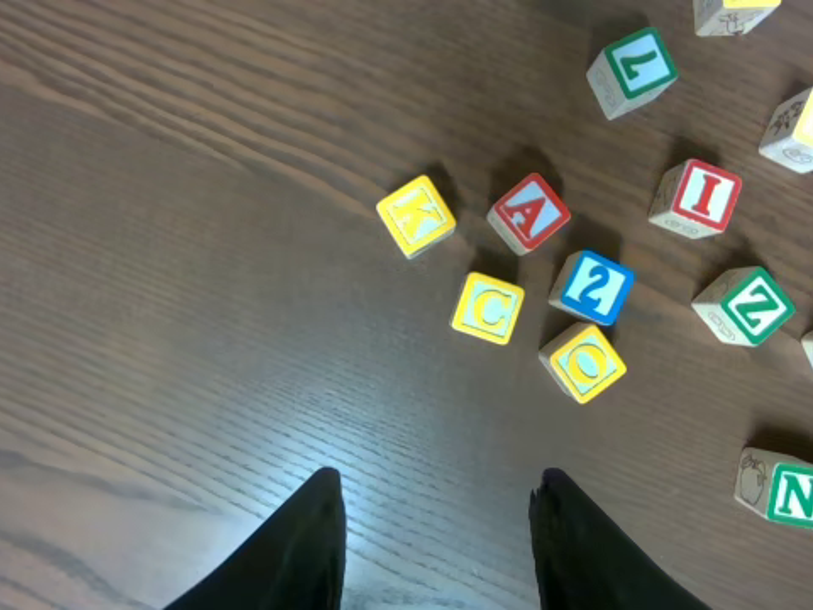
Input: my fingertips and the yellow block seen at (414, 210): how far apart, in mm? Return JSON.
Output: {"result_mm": 195}
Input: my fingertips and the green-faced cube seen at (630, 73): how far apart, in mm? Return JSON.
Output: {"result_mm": 254}
